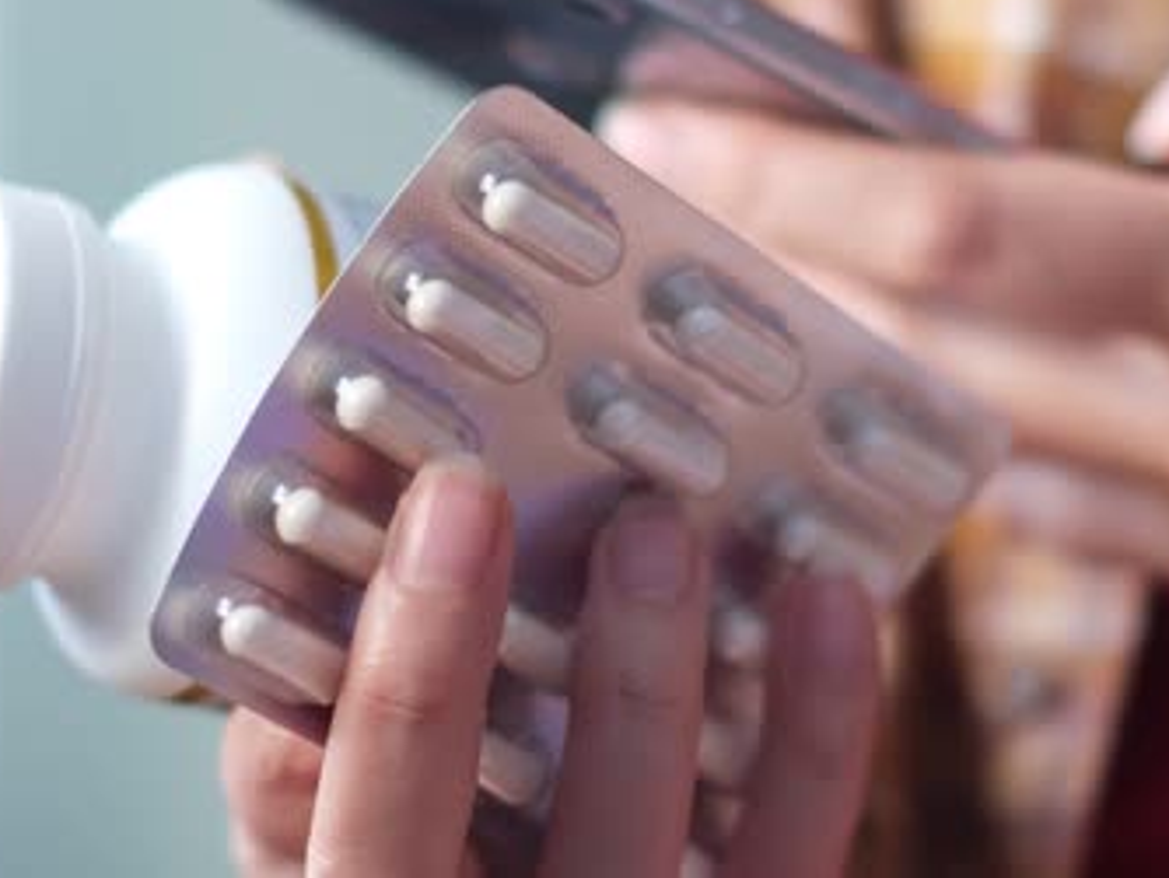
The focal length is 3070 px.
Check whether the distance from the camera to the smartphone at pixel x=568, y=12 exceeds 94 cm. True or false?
false
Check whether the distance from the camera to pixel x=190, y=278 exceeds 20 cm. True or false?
true
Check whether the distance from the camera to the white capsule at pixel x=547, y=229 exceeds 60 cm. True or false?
false
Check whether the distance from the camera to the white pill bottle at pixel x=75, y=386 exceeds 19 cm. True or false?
true
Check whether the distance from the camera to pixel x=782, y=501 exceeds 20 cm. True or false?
true
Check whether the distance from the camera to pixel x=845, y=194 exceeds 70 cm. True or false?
false
